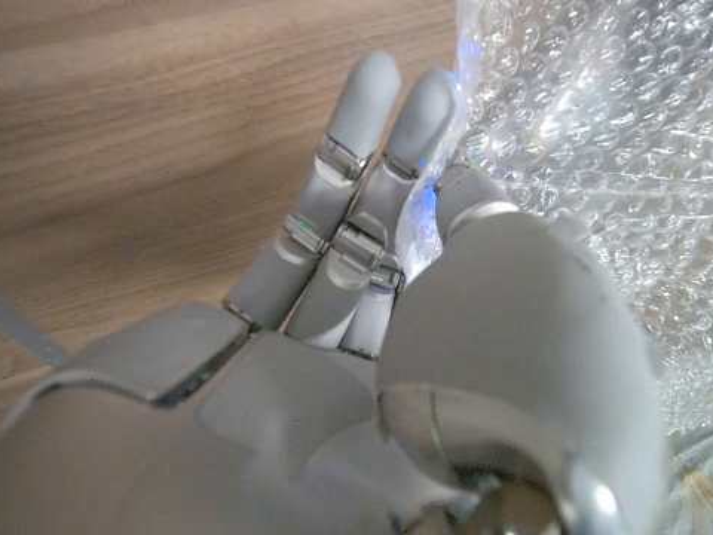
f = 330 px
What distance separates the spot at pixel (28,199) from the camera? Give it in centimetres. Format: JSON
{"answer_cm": 20.1}
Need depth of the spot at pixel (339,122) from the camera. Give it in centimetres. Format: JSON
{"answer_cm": 9.7}
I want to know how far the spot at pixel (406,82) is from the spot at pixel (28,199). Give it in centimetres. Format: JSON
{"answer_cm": 22.9}
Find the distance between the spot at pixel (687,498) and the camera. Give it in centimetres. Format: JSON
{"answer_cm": 37.6}
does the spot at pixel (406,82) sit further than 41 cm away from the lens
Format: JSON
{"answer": false}
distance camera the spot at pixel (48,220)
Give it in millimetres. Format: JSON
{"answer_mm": 209}
